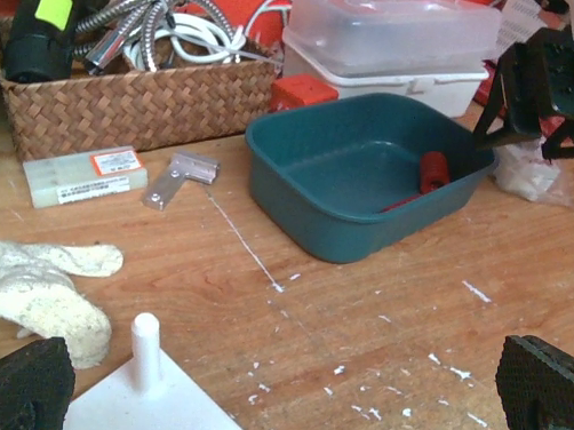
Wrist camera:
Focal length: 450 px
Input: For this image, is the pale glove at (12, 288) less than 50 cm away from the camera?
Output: yes
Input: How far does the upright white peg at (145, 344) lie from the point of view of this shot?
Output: 22.4 cm
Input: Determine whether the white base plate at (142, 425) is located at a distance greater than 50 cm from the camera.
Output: no
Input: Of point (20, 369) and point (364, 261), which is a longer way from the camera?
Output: point (364, 261)
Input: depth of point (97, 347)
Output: 27.3 cm
